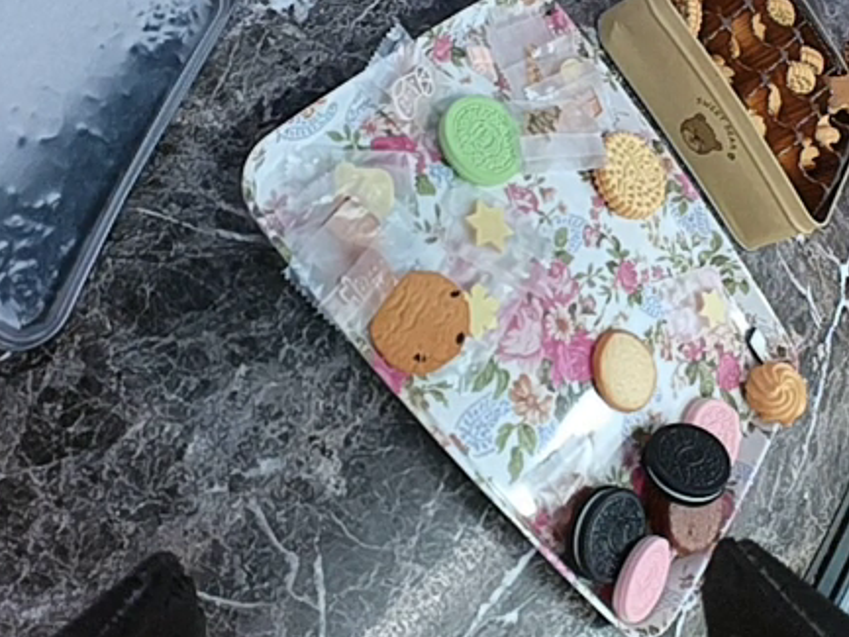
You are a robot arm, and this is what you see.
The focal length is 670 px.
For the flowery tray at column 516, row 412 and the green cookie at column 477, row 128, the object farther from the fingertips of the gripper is the green cookie.
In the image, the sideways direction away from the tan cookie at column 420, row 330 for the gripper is right.
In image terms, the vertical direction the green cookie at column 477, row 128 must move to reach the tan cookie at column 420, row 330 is down.
